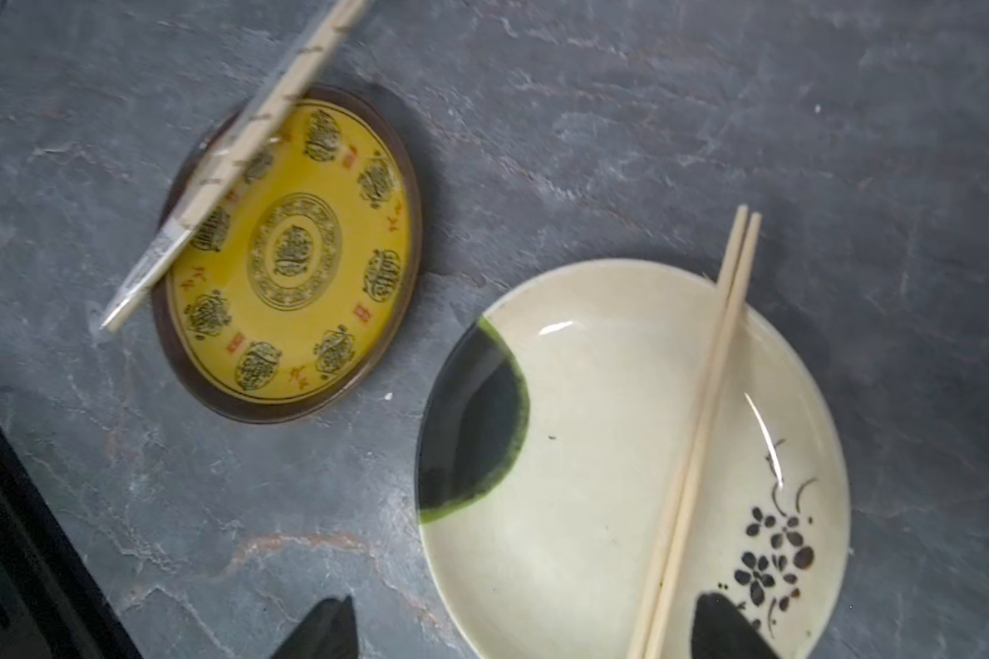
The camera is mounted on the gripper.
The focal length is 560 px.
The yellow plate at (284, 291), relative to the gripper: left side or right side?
Left
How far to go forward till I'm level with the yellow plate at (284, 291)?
~18.1 cm
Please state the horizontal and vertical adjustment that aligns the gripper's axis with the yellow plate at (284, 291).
Left: 11.7 cm / down: 2.8 cm
